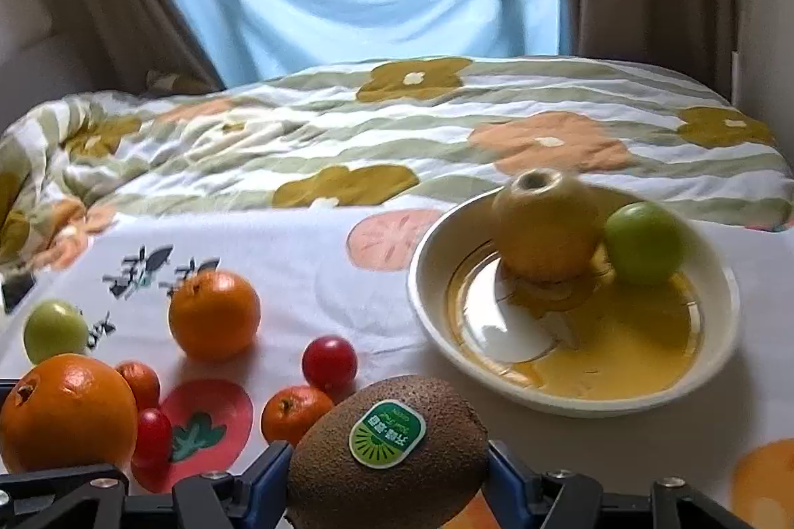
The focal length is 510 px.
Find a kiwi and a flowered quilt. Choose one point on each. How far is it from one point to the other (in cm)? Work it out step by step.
Kiwi: pixel (344, 506), depth ≈ 11.4 cm
Flowered quilt: pixel (435, 133), depth ≈ 90.3 cm
Offset across the image ≈ 43.2 cm
Depth offset = 90.3 − 11.4 = 78.9 cm
Straight-line distance = √(offset across the image² + depth offset²) = √(43.2² + 78.9²) = 90.0 cm
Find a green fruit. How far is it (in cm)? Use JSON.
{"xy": [641, 234], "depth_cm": 26.9}
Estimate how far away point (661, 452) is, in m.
0.22
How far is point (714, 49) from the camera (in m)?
1.04
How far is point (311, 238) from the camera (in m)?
0.40
